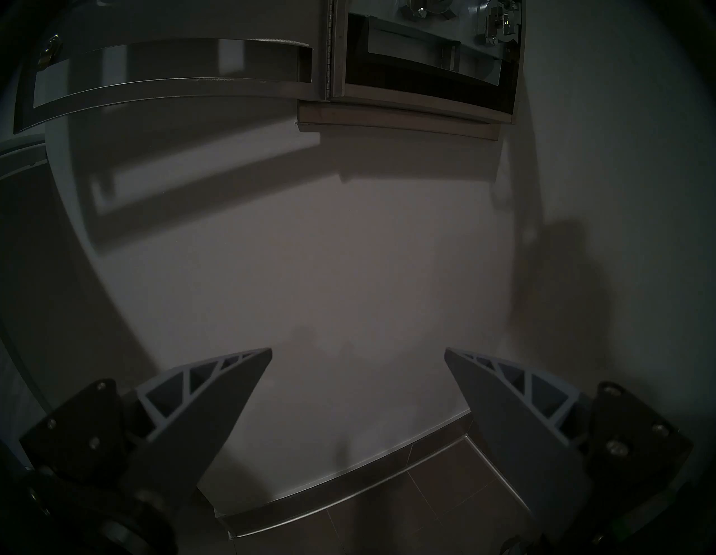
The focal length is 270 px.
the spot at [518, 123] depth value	44.6cm.
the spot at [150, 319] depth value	32.3cm.
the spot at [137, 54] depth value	19.7cm.
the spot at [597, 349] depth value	53.4cm.
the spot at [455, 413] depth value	86.4cm.
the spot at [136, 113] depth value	22.6cm.
